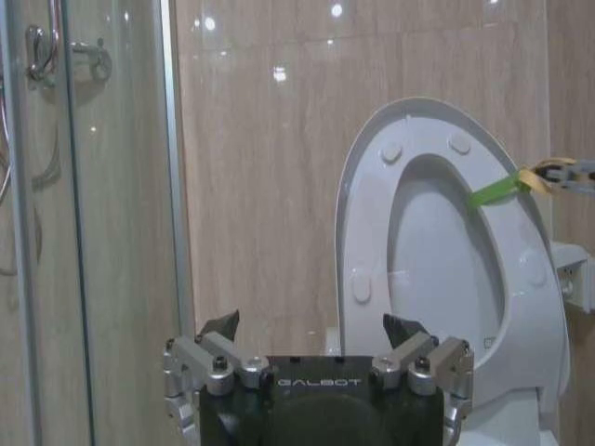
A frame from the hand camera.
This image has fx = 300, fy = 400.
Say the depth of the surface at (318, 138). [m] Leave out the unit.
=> 0.863
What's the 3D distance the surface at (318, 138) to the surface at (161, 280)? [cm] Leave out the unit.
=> 52.3
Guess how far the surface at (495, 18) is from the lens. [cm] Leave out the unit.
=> 84.5
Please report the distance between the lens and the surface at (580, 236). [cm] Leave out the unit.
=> 77.9
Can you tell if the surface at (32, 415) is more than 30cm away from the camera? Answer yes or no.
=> Yes
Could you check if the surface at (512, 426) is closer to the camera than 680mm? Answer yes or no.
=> Yes
